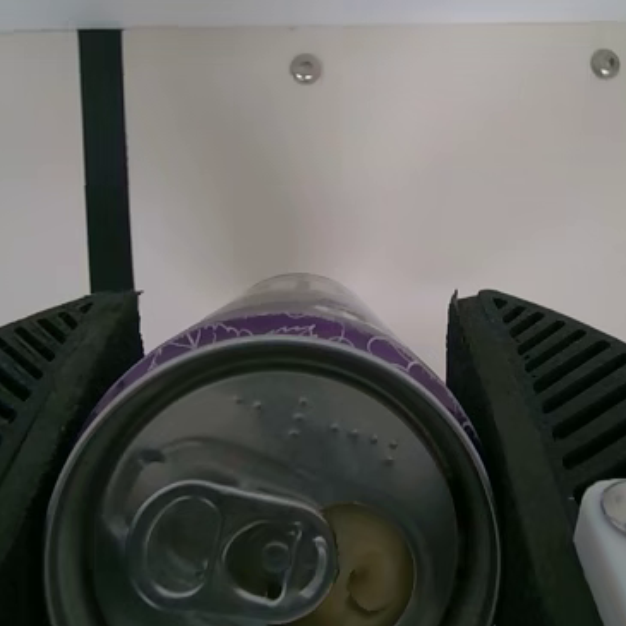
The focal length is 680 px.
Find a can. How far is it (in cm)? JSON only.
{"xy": [271, 508], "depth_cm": 7.5}
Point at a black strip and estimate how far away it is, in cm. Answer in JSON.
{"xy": [100, 45], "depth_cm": 29.1}
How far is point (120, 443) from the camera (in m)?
0.081
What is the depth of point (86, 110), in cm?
28.9
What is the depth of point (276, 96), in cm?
29.8
